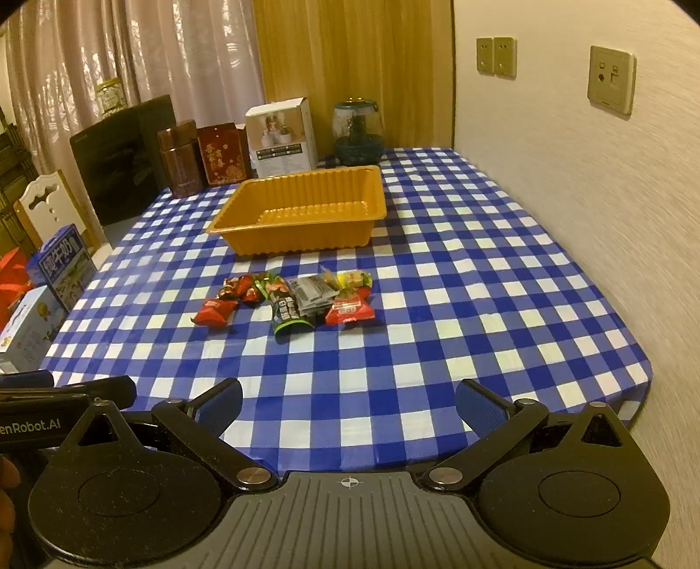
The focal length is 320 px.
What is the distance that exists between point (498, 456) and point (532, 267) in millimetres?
436

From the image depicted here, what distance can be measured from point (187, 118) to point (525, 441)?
1882 millimetres

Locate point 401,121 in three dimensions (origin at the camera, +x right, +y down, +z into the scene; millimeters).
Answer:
(140, -493, 785)

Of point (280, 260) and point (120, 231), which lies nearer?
point (280, 260)

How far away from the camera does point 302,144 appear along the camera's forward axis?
0.676 m

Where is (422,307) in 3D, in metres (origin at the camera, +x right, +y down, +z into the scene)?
(0.086, 0.006, 0.383)

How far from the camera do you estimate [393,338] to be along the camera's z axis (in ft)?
1.148

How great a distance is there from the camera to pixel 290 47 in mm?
620

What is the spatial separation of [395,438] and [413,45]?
0.871 metres

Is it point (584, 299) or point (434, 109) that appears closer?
point (584, 299)

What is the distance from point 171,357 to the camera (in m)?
0.354

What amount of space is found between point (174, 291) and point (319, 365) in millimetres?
280

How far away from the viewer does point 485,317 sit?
1.181 feet

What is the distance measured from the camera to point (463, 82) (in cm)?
66.4

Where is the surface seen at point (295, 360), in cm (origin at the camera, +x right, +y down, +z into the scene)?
(-5.7, 6.1, 34.1)

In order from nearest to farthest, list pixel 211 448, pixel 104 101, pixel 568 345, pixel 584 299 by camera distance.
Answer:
pixel 211 448 < pixel 568 345 < pixel 584 299 < pixel 104 101

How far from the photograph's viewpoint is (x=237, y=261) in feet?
1.635

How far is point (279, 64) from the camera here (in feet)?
2.134

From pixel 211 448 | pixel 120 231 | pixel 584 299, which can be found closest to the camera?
pixel 211 448

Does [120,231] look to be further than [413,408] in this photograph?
Yes

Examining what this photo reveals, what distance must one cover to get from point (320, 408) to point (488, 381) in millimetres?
165

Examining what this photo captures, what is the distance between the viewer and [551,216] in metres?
0.474

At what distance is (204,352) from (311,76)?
713mm
